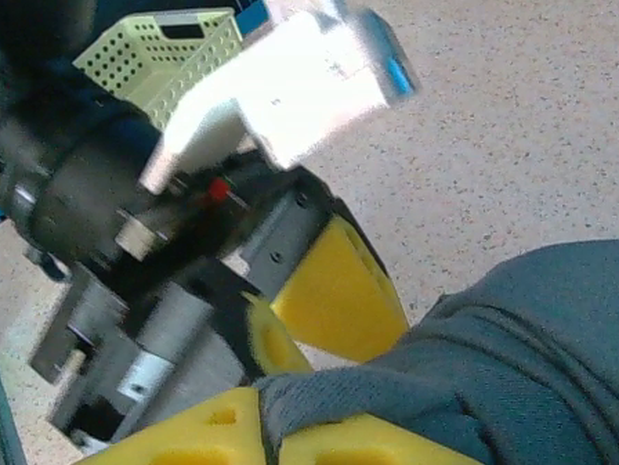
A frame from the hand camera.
Operator: What's the camera's distance to the spot at 162,309 in inches?
Robot: 4.9 inches
Operator: Of the two, the spot at 57,29 and the spot at 174,428, which is closest to the camera?
Robot: The spot at 174,428
Operator: what depth is the spot at 101,112 at
Report lengths in inches.
Robot: 6.5 inches
Operator: From the camera's point of view, which is nearer: the spot at 364,2 or the spot at 455,161?
Robot: The spot at 455,161
Operator: how far is the spot at 57,29 from the spot at 583,181 in real life
Report lengths in inches.
Robot: 14.3 inches
